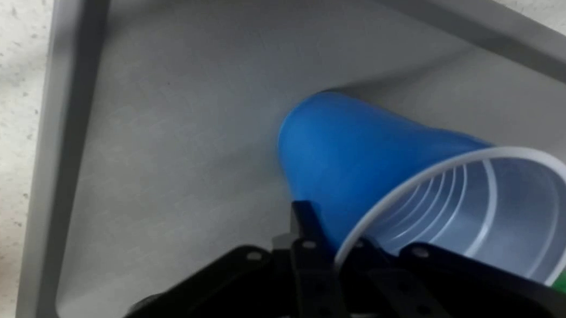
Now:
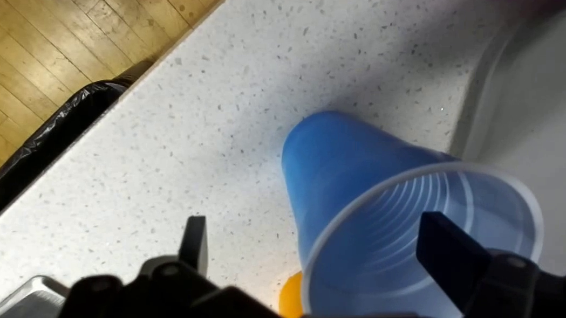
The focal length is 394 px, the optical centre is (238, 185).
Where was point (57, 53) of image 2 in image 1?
out of view
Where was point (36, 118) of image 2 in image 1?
out of view
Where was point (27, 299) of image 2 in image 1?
out of view
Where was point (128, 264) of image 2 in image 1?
out of view
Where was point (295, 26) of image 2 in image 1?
out of view
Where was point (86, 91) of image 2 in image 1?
out of view
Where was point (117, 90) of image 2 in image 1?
out of view
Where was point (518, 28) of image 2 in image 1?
out of view
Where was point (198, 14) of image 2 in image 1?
out of view
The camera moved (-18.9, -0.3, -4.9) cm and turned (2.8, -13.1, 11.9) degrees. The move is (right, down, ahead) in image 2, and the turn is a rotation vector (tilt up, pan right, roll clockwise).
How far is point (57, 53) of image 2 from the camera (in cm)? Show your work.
Same point in image 1: out of view, so can't triangulate
Depth by eye ≈ 103.0 cm
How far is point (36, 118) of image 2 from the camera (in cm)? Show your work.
Same point in image 1: out of view, so can't triangulate
Depth by eye ≈ 109.7 cm
